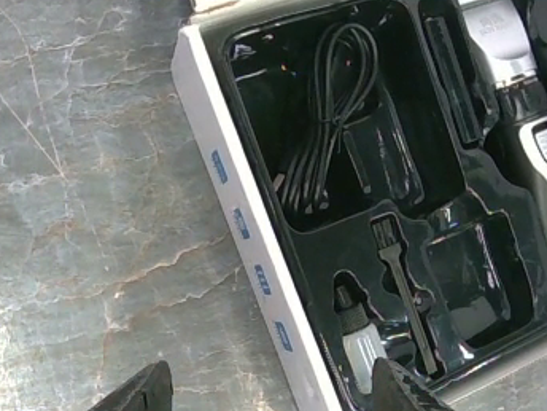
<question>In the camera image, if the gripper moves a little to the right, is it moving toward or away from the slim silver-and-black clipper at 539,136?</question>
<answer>Toward.</answer>
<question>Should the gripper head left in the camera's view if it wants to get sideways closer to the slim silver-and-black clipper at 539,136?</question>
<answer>No.</answer>
